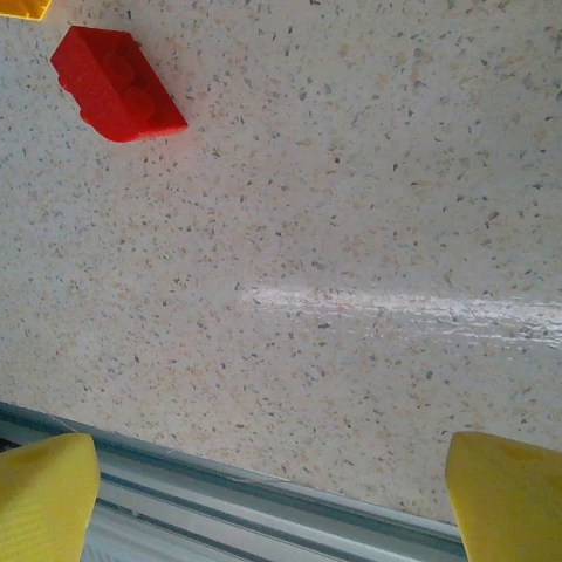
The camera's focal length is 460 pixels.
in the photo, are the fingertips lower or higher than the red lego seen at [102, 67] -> lower
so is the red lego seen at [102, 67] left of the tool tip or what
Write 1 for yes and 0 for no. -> 1
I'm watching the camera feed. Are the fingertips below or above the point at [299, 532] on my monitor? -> above
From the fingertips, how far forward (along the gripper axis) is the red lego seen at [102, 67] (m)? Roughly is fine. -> about 0.12 meters
